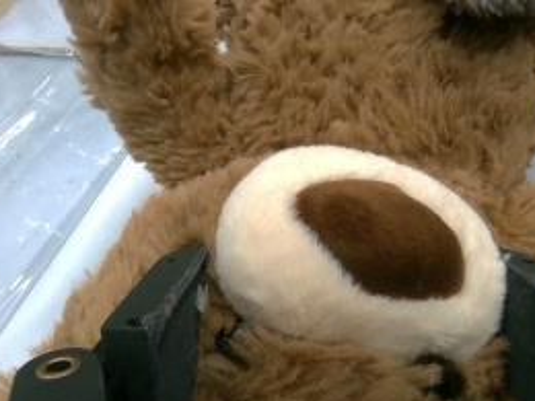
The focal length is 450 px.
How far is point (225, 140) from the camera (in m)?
0.15
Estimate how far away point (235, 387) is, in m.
0.09
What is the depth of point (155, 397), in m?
0.07
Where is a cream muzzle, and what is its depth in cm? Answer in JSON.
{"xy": [357, 251], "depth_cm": 8.6}
